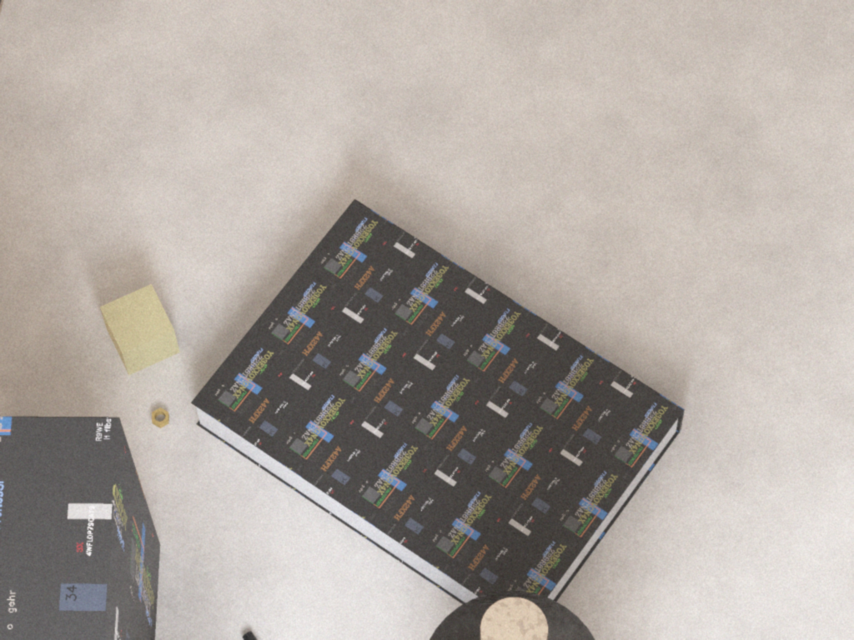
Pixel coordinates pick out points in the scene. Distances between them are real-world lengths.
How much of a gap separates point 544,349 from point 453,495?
103 millimetres

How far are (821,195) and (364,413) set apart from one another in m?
0.313

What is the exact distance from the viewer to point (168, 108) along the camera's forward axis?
1698 millimetres

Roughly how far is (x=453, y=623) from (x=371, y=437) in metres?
0.282

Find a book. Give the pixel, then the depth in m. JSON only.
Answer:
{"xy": [437, 414], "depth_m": 1.576}

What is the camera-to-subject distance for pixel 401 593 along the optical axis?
1.570 meters

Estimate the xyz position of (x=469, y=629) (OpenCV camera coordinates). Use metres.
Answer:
(0.020, 0.142, 1.278)

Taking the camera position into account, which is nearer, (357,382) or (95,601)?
(95,601)

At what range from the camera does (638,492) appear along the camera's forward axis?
159.1 centimetres

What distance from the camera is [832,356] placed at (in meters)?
1.623

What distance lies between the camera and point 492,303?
1604 millimetres

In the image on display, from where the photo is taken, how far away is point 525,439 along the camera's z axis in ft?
5.149

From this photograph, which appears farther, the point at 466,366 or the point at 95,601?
the point at 466,366

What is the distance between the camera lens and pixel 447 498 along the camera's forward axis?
1556 mm

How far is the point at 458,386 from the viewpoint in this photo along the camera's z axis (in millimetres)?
1583

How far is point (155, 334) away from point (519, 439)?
0.718 ft

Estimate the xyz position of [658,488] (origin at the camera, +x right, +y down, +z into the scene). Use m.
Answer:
(0.133, 0.097, 1.592)
